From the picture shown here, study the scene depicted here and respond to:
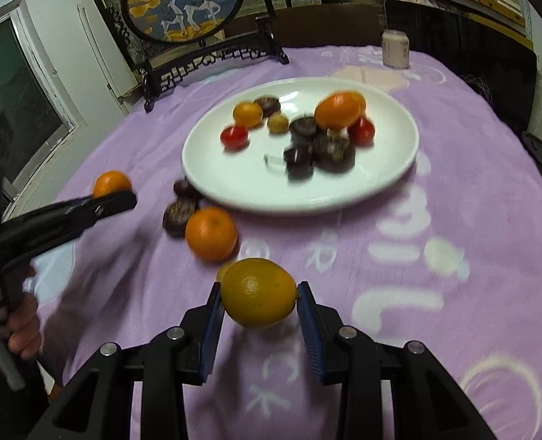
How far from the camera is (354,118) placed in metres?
0.192

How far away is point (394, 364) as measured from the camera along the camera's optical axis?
0.061 metres

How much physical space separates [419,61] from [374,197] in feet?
1.715

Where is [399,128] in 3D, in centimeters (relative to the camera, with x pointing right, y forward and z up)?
(13.8, 21.0, 9.8)

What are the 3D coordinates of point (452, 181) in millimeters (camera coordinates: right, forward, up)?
(178, 177, 40)

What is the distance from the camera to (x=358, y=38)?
2.742ft

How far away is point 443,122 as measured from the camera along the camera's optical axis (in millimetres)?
233

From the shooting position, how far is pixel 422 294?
5.10 inches

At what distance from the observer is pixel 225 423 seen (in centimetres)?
10.1

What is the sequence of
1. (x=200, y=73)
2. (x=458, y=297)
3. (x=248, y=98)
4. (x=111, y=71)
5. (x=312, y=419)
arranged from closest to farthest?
1. (x=312, y=419)
2. (x=458, y=297)
3. (x=248, y=98)
4. (x=200, y=73)
5. (x=111, y=71)

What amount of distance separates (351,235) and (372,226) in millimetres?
19

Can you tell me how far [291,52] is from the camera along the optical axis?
1.809 feet

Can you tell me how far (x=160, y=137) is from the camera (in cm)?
34.9

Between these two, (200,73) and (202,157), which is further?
(200,73)

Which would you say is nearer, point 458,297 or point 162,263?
point 458,297

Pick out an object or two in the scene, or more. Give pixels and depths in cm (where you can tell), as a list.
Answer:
- plate (227, 182): 22.7 cm
- small white jar (395, 47)
- yellow-orange citrus (258, 292): 9.9 cm
- purple printed cloth (418, 247): 15.1 cm

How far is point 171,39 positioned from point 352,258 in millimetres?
636

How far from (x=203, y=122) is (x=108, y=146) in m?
0.321
